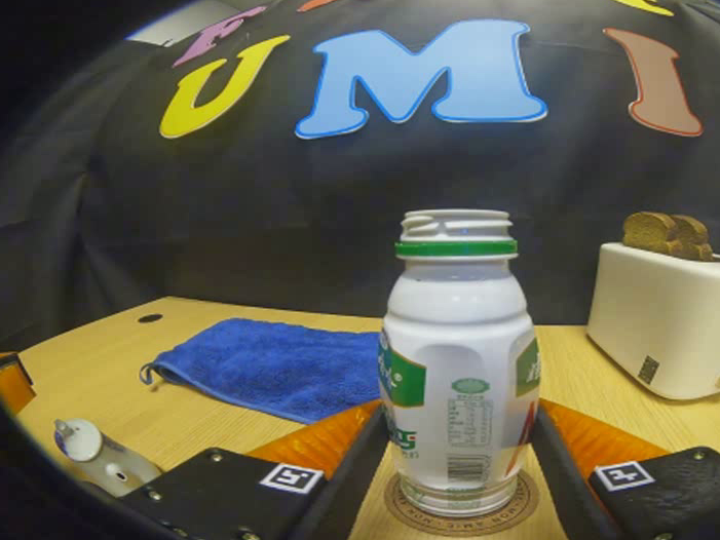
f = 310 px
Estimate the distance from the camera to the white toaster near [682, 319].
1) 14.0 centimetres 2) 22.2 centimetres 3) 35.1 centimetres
1)
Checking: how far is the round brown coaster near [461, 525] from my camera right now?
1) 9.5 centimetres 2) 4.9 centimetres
1)
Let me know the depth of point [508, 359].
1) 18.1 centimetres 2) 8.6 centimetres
2)
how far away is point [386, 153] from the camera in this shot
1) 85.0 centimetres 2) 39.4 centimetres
2)
